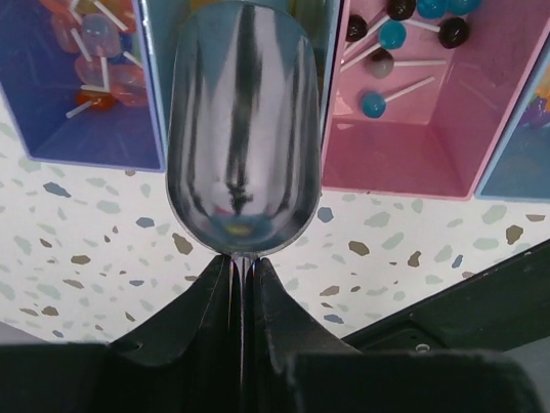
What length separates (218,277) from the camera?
0.12 m

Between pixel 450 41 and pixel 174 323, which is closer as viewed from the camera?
pixel 174 323

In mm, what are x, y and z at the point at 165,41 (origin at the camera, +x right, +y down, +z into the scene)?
(-47, -71, 168)

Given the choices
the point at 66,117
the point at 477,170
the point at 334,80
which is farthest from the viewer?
the point at 66,117

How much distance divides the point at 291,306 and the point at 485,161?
134 millimetres

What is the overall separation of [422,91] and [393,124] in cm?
2.4

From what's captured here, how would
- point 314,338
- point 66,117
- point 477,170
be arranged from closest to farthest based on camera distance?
point 314,338, point 477,170, point 66,117

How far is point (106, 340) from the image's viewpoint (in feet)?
1.52

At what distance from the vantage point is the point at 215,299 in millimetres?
102

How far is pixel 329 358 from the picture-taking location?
3.6 centimetres

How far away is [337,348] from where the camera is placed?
0.244ft

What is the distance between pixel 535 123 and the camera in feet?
0.74

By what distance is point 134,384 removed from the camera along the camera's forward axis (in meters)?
0.04

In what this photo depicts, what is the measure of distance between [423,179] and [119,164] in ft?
0.50

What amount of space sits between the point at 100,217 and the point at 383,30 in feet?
0.84

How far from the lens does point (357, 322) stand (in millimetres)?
395

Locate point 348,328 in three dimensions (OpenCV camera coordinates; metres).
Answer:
(0.073, 0.122, 0.403)

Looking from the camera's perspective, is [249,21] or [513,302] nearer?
[249,21]

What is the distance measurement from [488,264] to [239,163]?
0.916 feet

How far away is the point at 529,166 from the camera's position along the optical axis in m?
0.20

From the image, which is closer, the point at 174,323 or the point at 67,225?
the point at 174,323

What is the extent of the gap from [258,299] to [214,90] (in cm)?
6.6

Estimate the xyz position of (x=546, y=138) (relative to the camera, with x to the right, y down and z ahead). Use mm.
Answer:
(147, -37, 217)
